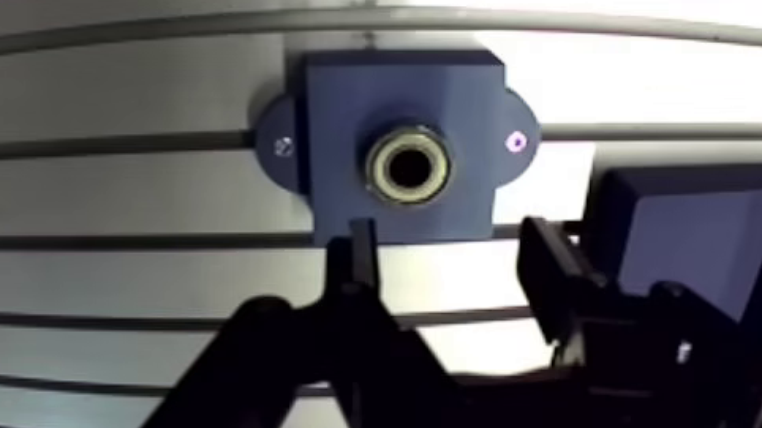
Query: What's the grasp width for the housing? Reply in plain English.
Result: Probably around 7.8 cm.
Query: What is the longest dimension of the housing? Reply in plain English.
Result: Maybe 11.9 cm.
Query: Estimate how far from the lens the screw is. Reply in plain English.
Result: Its depth is about 24.5 cm.
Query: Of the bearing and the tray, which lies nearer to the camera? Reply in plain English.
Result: The bearing, I think.
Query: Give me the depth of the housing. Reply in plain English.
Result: Approximately 22.4 cm.
